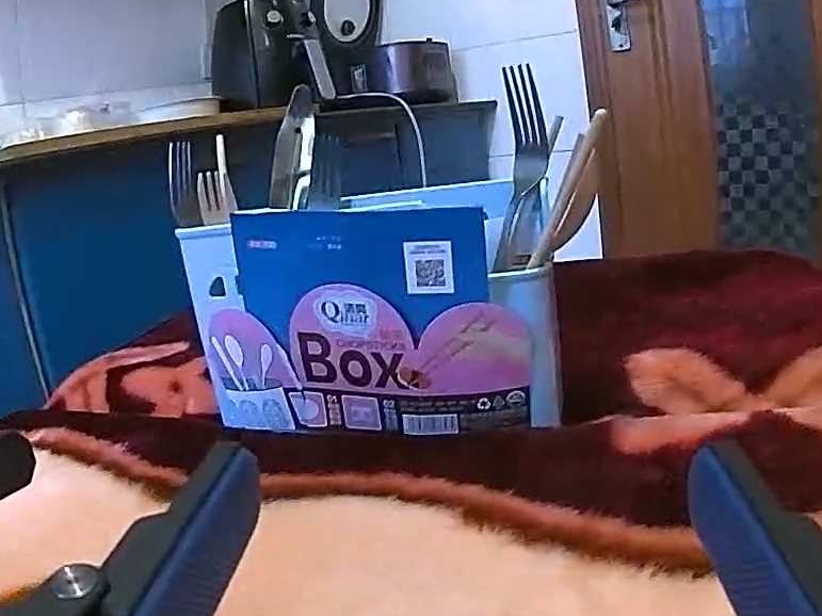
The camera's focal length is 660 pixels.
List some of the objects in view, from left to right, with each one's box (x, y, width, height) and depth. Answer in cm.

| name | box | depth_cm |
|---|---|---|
| light blue plastic container | [175, 179, 386, 252] | 31.5 |
| metal fork | [196, 169, 37, 57] | 35.4 |
| metal knife | [268, 84, 48, 125] | 35.6 |
| metal fork | [305, 137, 37, 74] | 35.6 |
| metal fork | [491, 63, 59, 209] | 31.5 |
| wooden utensil | [529, 109, 80, 159] | 27.8 |

